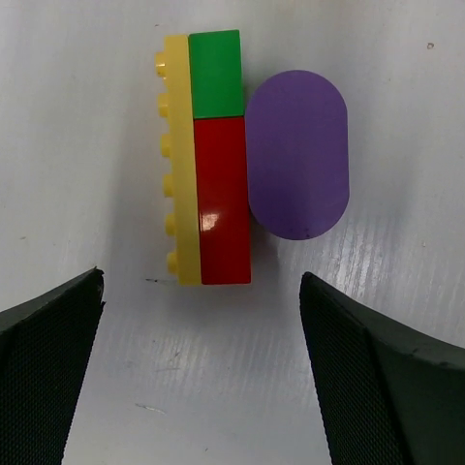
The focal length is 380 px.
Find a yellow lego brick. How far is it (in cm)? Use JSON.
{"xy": [175, 144], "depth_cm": 14.6}
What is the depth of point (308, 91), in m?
0.140
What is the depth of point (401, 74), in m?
0.167
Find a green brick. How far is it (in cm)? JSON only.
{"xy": [214, 50], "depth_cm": 14.1}
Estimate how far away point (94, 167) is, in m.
0.179
